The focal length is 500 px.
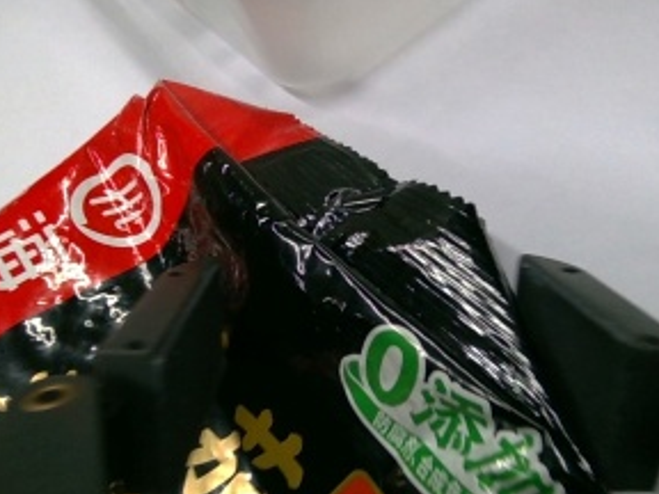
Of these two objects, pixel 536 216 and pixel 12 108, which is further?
pixel 12 108

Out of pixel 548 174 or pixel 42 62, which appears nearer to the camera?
pixel 548 174

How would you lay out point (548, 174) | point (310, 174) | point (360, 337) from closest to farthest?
point (360, 337), point (310, 174), point (548, 174)

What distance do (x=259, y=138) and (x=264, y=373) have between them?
59mm

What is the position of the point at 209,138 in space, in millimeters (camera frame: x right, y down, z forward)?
(-28, -25, 116)

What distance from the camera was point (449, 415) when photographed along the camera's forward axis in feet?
0.232

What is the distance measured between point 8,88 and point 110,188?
0.486ft

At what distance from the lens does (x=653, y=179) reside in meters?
0.118

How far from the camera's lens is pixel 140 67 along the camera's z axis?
0.667ft

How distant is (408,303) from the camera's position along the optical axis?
0.081m

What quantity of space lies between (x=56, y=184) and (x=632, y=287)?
0.459ft

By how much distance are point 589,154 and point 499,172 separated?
0.022m

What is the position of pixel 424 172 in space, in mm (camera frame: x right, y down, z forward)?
(26, -20, 138)

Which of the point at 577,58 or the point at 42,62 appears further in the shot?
the point at 42,62

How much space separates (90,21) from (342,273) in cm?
22.1

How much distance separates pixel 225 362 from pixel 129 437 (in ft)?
0.073

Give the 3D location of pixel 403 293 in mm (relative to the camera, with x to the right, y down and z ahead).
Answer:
(12, 8, 82)

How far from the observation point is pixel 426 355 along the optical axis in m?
0.074

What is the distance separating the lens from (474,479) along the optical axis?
0.220 ft

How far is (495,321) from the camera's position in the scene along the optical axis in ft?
0.250

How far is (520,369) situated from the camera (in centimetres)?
7.2

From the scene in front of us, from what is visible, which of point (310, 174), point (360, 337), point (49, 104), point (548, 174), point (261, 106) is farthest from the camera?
point (49, 104)

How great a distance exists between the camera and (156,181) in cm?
12.2
